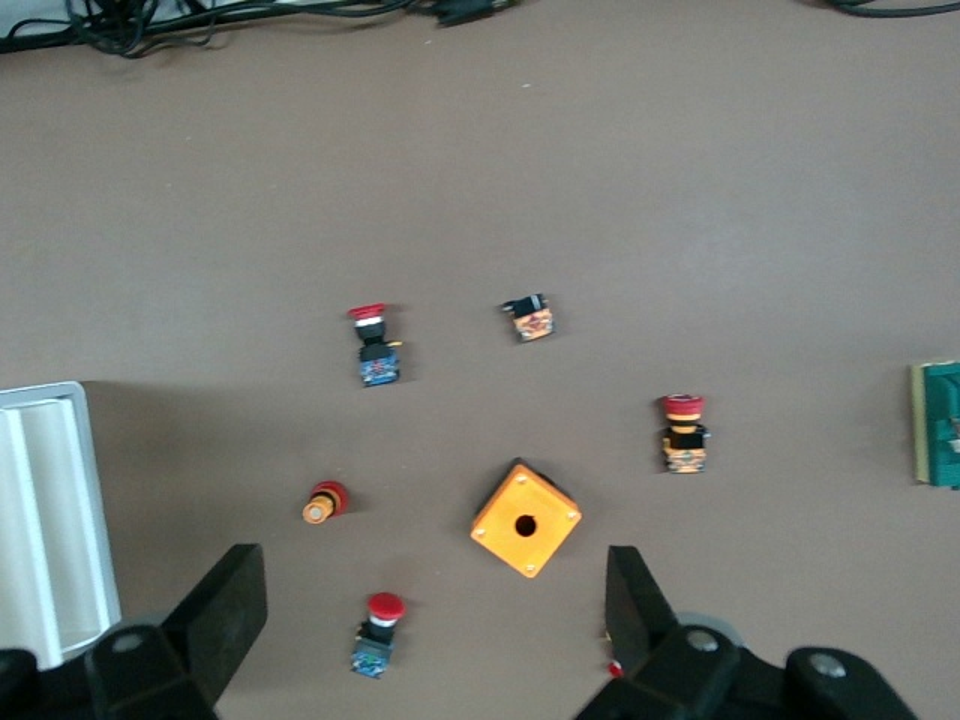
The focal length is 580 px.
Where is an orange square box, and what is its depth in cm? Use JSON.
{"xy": [528, 518], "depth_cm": 54.9}
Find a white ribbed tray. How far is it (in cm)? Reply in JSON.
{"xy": [57, 585], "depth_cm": 56.2}
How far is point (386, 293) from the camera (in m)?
0.589
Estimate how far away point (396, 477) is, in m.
0.605
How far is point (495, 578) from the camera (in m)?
0.611
